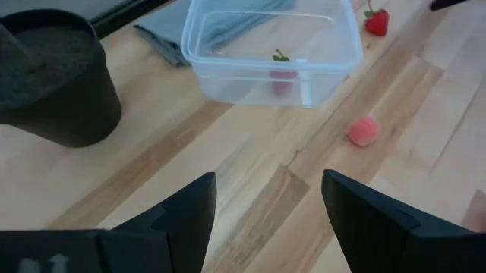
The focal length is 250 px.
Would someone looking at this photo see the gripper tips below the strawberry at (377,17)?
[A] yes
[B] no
A
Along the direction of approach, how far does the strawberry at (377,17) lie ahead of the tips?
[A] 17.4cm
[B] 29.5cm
B
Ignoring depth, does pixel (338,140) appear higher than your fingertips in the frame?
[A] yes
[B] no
A
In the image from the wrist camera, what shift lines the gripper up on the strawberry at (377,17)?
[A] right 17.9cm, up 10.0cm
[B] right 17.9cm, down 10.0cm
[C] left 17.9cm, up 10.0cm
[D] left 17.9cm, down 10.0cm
A
